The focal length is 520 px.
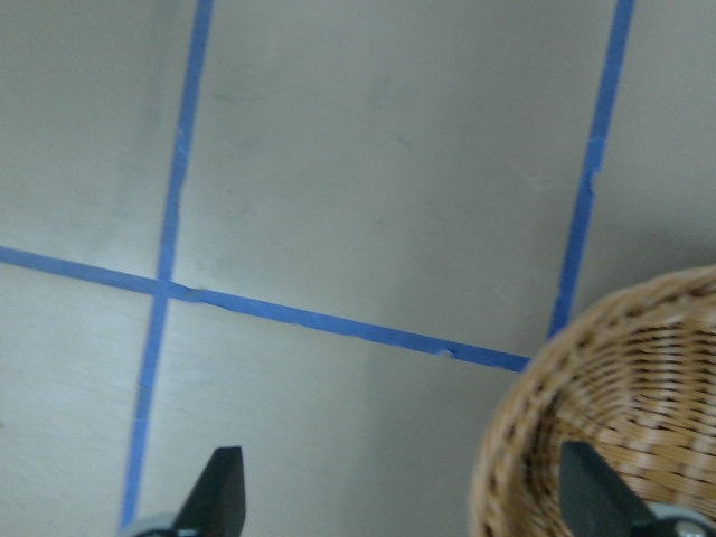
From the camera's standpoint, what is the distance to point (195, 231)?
1.029 feet

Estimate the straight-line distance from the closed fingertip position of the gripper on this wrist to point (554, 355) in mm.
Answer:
106

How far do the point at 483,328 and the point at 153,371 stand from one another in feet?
0.67

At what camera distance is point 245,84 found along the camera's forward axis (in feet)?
1.00

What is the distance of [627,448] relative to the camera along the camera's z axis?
0.30 meters

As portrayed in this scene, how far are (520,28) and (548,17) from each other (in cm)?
1.6

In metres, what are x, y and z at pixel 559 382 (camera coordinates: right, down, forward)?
(0.087, 0.053, 0.232)

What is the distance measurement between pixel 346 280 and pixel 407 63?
13.1 centimetres

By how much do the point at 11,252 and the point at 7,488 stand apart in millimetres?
156

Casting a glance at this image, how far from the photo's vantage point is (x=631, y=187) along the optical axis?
0.959ft

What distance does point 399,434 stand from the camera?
31.3cm

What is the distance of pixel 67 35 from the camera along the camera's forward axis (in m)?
0.31

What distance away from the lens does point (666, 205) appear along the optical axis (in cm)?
29.2

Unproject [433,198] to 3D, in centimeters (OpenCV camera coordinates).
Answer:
(4.0, -3.9, 30.1)

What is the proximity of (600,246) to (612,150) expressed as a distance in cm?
5.5

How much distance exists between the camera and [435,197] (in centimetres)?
30.1

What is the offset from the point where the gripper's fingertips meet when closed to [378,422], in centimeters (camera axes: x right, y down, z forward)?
(-0.2, 3.5, 15.4)

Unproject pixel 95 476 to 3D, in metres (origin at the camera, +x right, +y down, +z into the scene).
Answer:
(-0.173, 0.136, 0.330)

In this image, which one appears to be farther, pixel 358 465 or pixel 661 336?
pixel 358 465

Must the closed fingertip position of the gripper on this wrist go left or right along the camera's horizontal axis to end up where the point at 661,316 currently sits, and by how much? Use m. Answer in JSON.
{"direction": "right", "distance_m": 0.120}

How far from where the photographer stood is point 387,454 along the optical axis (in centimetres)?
31.5

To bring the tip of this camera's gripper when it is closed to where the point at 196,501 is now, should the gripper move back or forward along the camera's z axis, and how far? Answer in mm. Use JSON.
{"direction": "back", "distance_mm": 44}

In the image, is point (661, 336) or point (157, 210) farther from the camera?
point (157, 210)

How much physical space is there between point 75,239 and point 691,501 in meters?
0.40
